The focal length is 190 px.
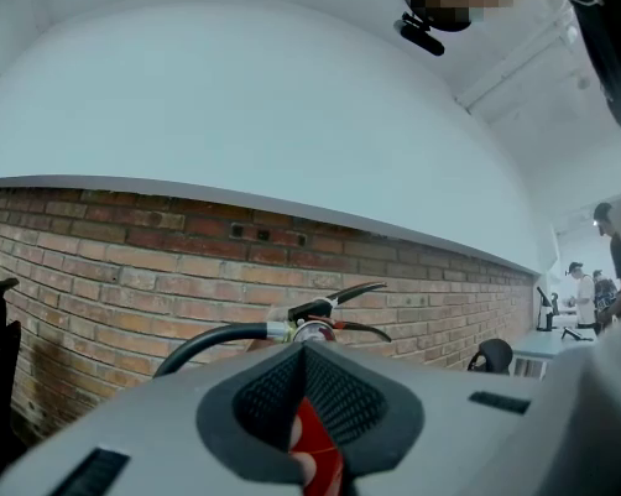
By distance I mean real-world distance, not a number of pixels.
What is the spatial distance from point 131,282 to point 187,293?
16.9 cm

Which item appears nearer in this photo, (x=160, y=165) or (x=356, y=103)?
(x=160, y=165)

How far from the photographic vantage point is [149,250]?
41.9cm

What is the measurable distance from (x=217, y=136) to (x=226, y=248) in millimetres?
295

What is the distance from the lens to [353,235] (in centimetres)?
64.2

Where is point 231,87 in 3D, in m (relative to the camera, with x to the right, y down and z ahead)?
(-0.226, -0.475, 0.422)

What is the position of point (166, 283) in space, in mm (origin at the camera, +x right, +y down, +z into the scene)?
(-386, 97, 420)

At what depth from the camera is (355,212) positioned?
485mm

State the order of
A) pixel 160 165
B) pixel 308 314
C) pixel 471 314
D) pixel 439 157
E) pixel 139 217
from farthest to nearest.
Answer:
1. pixel 471 314
2. pixel 439 157
3. pixel 139 217
4. pixel 160 165
5. pixel 308 314

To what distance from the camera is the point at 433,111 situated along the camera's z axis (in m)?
0.813

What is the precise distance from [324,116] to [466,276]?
3.448 ft

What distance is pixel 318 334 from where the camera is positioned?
142mm

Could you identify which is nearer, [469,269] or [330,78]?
[330,78]

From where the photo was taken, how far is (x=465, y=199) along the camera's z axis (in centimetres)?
72.7

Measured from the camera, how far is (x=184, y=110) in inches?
14.49

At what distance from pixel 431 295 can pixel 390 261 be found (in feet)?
0.909

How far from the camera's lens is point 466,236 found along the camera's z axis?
2.214 ft

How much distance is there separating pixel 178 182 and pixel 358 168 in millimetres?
469

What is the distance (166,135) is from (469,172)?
130.9 centimetres

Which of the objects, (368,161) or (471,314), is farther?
(471,314)

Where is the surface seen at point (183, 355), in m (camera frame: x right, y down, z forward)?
(-0.095, 0.081, 0.112)

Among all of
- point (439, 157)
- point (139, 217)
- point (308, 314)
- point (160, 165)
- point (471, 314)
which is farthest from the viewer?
point (471, 314)

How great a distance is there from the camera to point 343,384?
72 millimetres
